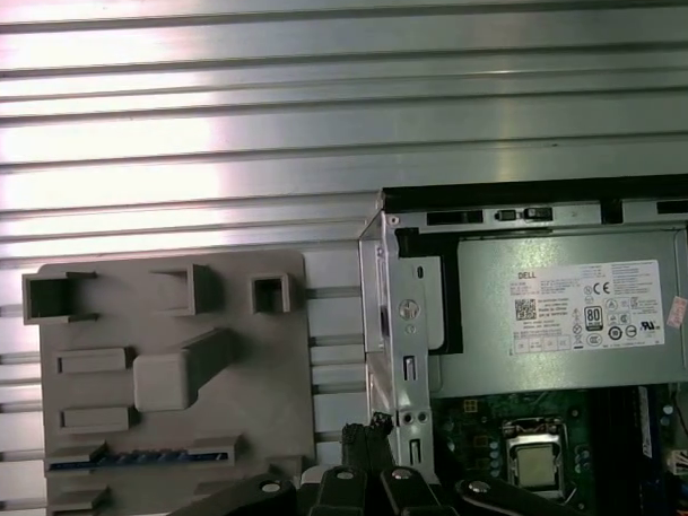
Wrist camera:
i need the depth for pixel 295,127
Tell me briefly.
Depth: 381mm.

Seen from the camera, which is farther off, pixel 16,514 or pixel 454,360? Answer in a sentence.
It's pixel 16,514.

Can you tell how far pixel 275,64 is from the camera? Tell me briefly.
383mm or so.

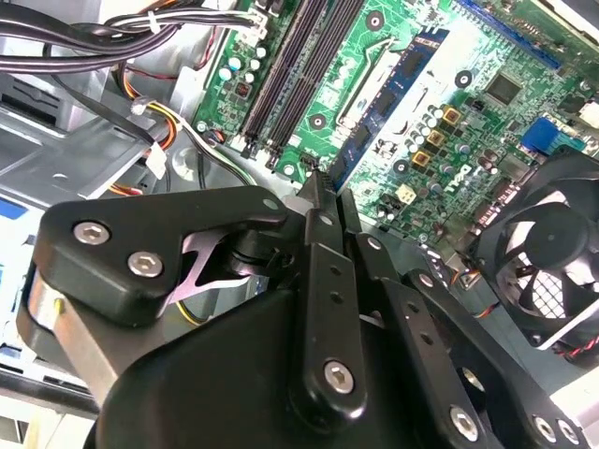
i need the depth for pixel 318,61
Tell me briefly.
Depth: 247mm.

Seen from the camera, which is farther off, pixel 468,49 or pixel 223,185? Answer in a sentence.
It's pixel 223,185.

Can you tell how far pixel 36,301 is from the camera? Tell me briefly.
77mm or so.

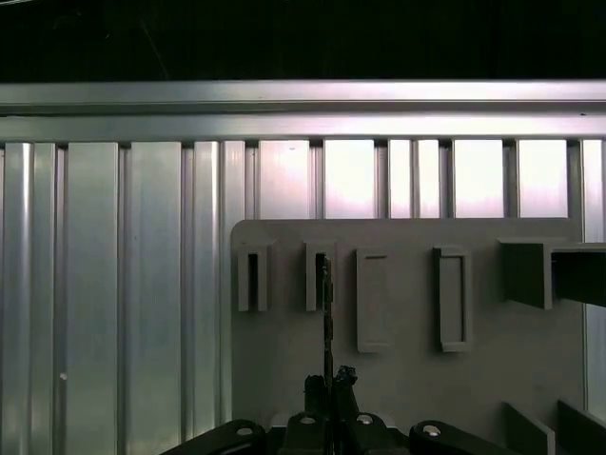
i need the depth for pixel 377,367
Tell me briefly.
Depth: 221mm.

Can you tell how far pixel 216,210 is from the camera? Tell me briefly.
230mm or so.

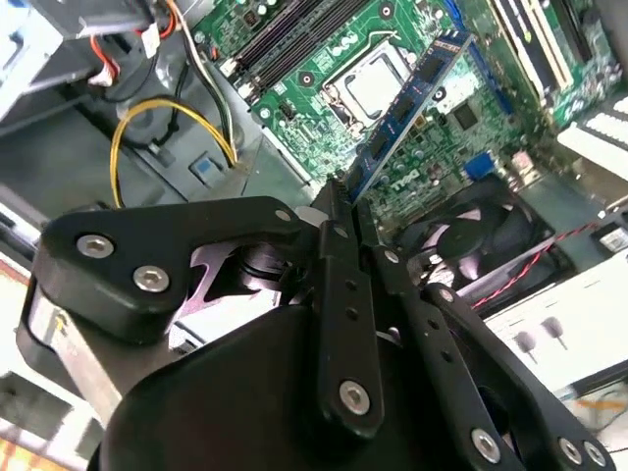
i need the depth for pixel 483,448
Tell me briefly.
Depth: 65mm.

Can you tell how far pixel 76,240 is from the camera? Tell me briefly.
74mm or so.

